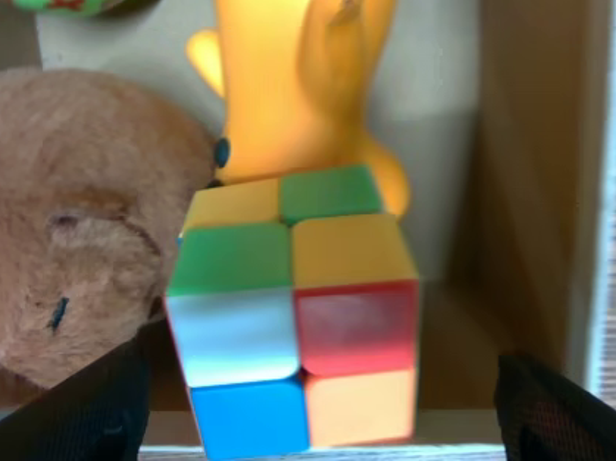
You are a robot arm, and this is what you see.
Query: Lateral offset direction of the container seen at <606, 153> relative to the TCP: left or right?
Result: right
Query: Determine if the end effector, advanced 4 centimeters along its pointing direction, would still be short of the container seen at <606, 153>. Answer yes or no.
Result: no
Query: In a straight line, how far is the multicolour cube seen at <297, 316> from the fingertips? Report lengths in cm.
Result: 1.3
